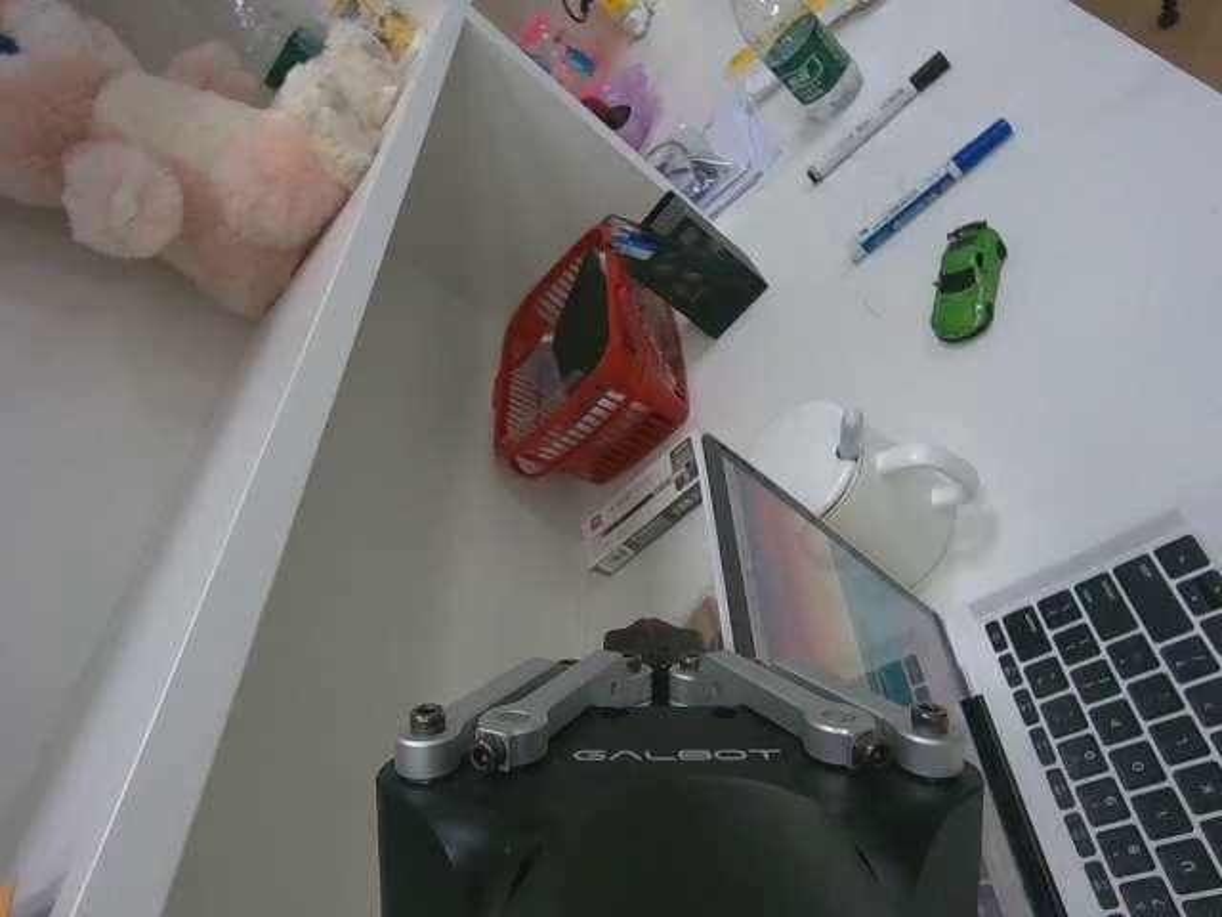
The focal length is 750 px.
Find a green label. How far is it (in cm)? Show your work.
Location: (808, 58)
Opposite edges: (783, 33), (833, 83)
Apparent size = sqrt((833 - 783)^2 + (83 - 33)^2) = 71 px
Physical size ≈ 6.8 cm
Distance from the camera = focal length * physical size / apparent size = 750 * 6.8 / 71 = 71.8 cm
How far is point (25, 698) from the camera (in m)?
0.372
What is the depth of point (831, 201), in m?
0.685
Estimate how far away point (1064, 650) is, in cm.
35.3
